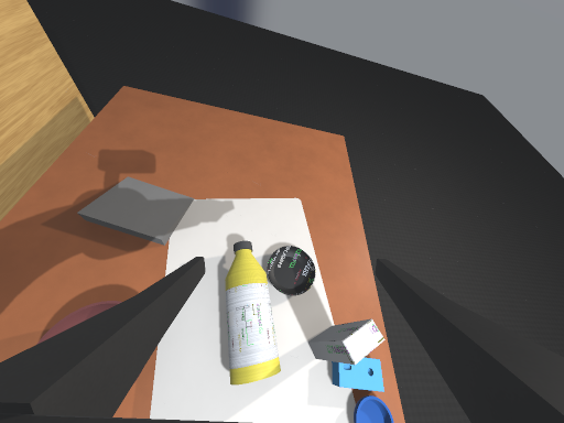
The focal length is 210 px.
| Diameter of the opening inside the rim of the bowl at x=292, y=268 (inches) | 3.2 |
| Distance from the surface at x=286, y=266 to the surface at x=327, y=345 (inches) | 5.5 |
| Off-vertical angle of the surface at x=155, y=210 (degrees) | 77 |
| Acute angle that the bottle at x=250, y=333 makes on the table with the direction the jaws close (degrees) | 78 |
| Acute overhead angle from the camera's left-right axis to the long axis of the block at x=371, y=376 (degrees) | 6 |
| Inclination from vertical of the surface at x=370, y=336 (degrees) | 90 |
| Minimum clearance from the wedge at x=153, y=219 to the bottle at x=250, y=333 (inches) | 4.3 |
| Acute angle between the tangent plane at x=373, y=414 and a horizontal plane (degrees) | 0 |
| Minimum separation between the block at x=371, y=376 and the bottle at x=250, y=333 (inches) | 3.3 |
